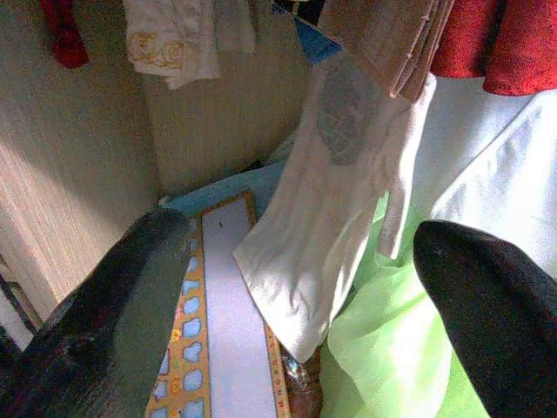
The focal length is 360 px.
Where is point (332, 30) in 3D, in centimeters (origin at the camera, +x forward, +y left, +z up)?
(21.3, -3.1, 10.8)

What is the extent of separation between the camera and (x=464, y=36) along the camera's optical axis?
14.5cm

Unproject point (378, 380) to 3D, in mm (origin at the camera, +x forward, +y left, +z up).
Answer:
(330, -91, -158)

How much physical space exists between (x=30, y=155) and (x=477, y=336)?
36.0 cm

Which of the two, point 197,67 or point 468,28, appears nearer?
point 468,28

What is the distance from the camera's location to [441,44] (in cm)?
15.2

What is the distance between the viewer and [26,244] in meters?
0.31

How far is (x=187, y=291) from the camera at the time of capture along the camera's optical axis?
1.851ft

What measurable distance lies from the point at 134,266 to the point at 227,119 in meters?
0.56

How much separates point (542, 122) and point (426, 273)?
0.29m

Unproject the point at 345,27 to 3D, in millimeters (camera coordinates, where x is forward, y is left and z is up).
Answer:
(202, -37, 105)

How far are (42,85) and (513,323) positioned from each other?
38.9cm

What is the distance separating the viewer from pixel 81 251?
397mm

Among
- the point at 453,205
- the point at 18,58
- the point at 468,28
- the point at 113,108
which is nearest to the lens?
the point at 468,28

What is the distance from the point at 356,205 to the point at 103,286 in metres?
0.31

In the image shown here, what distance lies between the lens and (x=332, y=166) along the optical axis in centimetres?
39.6

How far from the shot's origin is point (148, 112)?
1.840 ft

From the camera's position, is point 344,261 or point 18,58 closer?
point 18,58

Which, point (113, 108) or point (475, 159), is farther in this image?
point (113, 108)

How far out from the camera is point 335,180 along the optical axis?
395mm

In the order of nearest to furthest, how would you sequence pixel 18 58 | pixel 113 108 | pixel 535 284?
pixel 535 284, pixel 18 58, pixel 113 108

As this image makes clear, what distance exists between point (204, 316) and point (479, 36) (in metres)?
0.49

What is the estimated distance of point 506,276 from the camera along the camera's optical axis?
0.07 metres
